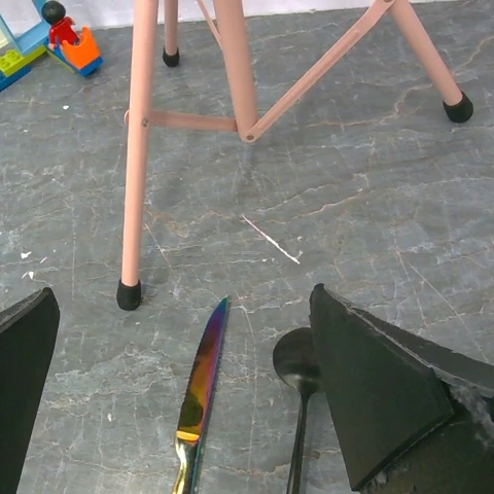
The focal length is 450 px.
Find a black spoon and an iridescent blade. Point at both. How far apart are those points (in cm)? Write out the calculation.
Black spoon: pixel (293, 357), depth ≈ 31.0 cm
Iridescent blade: pixel (203, 376), depth ≈ 32.4 cm
Offset across the image ≈ 6.5 cm
Depth offset = 32.4 - 31.0 = 1.4 cm
Distance = √(offset across the image² + depth offset²) = √(6.5² + 1.4²) = 6.6 cm
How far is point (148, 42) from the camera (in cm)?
25.2
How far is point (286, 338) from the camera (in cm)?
32.3
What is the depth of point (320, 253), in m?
0.355
